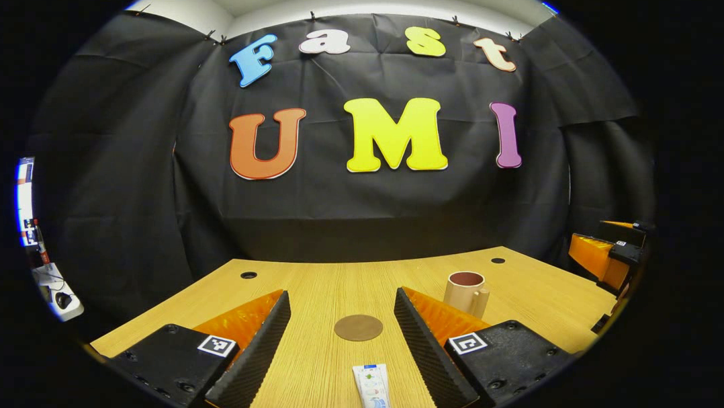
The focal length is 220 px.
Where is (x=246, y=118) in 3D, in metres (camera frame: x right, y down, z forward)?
(-0.443, -0.381, 0.687)

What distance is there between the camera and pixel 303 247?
0.733 meters

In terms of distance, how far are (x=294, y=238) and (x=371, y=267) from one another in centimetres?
29.1

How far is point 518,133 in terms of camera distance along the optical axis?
755 millimetres

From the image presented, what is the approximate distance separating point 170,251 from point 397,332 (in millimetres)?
826

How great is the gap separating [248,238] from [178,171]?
43.2 cm

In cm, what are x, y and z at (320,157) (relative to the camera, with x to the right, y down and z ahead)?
(-14.3, -18.5, 72.5)

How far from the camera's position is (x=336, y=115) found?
73.2 centimetres

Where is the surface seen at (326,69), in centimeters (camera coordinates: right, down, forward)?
(-13.2, -63.6, 72.4)

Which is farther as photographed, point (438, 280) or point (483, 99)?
point (483, 99)

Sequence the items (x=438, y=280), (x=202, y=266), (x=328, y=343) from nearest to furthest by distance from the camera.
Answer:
(x=328, y=343), (x=438, y=280), (x=202, y=266)

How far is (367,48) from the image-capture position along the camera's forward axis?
28.88 inches

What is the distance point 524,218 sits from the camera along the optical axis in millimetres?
776

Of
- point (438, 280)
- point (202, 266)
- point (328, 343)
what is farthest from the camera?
point (202, 266)

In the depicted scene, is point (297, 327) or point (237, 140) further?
point (237, 140)

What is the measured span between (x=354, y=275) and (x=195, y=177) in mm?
696

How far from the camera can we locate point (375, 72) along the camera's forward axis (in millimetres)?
730

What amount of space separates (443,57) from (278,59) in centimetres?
78.6

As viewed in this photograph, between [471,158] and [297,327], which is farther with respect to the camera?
[471,158]

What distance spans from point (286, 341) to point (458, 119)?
37.28 inches

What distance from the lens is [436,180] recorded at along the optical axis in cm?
73.9

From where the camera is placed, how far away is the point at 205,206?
0.650 meters

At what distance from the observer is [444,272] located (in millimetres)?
585
